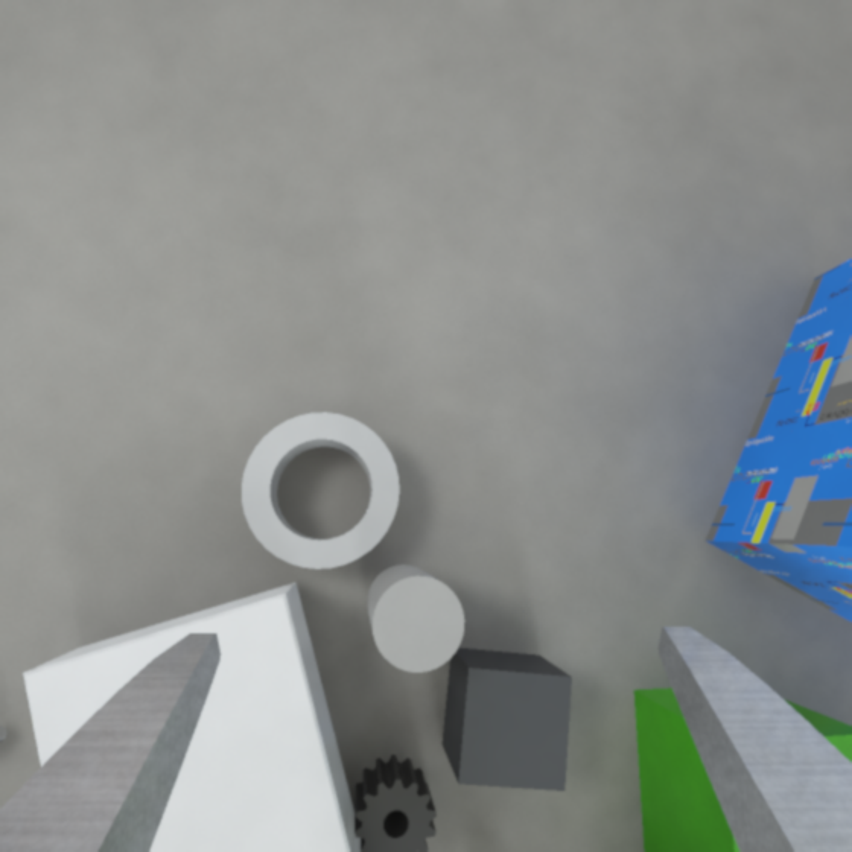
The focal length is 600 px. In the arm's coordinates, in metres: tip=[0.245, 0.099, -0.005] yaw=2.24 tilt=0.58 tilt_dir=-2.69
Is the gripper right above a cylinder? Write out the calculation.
Cylinder: pixel (414, 618)
Going straight down, the gripper lands at: (420, 617)
Offset right in the image ≈ -0.001 m
Offset up in the image ≈ 0.000 m
Image right, in the arm's axes = (cos(yaw), sin(yaw)) = (cos(2.24), sin(2.24)) = (-0.620, 0.784)
Image up, in the arm's axes = (-sin(yaw), cos(yaw)) = (-0.784, -0.620)
Move = offset right * image right + offset up * image up = -0.001 * (-0.620, 0.784) + 0.000 * (-0.784, -0.620) = (0.001, -0.001) m
New position = tip + move = (0.245, 0.099) + (0.001, -0.001) = (0.246, 0.098) m
Length of the move = sqrt(0.001^2 + (-0.001)^2) = 0.001 m
Lined up (within 0.02 m)? 0.001 < 0.02, so yes
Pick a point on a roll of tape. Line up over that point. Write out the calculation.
Roll of tape: pixel (273, 467)
Going straight down, the gripper lands at: (420, 617)
Offset right in the image ≈ -0.043 m
Offset up in the image ≈ 0.043 m
Image right, in the arm's axes = (cos(yaw), sin(yaw)) = (cos(2.24), sin(2.24)) = (-0.620, 0.784)
Image up, in the arm's axes = (-sin(yaw), cos(yaw)) = (-0.784, -0.620)
Move = offset right * image right + offset up * image up = -0.043 * (-0.620, 0.784) + 0.043 * (-0.784, -0.620) = (-0.007, -0.060) m
New position = tip + move = (0.245, 0.099) + (-0.007, -0.060) = (0.238, 0.039) m
Length of the move = sqrt((-0.007)^2 + (-0.060)^2) = 0.060 m
Lined up already (within 0.02 m)? 0.060 >= 0.02, so no
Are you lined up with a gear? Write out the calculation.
Gear: pixel (393, 794)
Going straight down, the gripper lands at: (420, 617)
Offset right in the image ≈ -0.006 m
Offset up in the image ≈ -0.054 m
Image right, in the arm's axes = (cos(yaw), sin(yaw)) = (cos(2.24), sin(2.24)) = (-0.620, 0.784)
Image up, in the arm's axes = (-sin(yaw), cos(yaw)) = (-0.784, -0.620)
Move = offset right * image right + offset up * image up = -0.006 * (-0.620, 0.784) + (-0.054) * (-0.784, -0.620) = (0.046, 0.029) m
New position = tip + move = (0.245, 0.099) + (0.046, 0.029) = (0.291, 0.128) m
Length of the move = sqrt(0.046^2 + 0.029^2) = 0.054 m
Lined up (within 0.02 m)? 0.054 >= 0.02, so no
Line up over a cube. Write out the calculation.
Cube: pixel (507, 720)
Going straight down, the gripper lands at: (420, 617)
Offset right in the image ≈ 0.027 m
Offset up in the image ≈ -0.032 m
Image right, in the arm's axes = (cos(yaw), sin(yaw)) = (cos(2.24), sin(2.24)) = (-0.620, 0.784)
Image up, in the arm's axes = (-sin(yaw), cos(yaw)) = (-0.784, -0.620)
Move = offset right * image right + offset up * image up = 0.027 * (-0.620, 0.784) + (-0.032) * (-0.784, -0.620) = (0.008, 0.041) m
New position = tip + move = (0.245, 0.099) + (0.008, 0.041) = (0.253, 0.140) m
Length of the move = sqrt(0.008^2 + 0.041^2) = 0.042 m
Lined up already (within 0.02 m)? 0.042 >= 0.02, so no
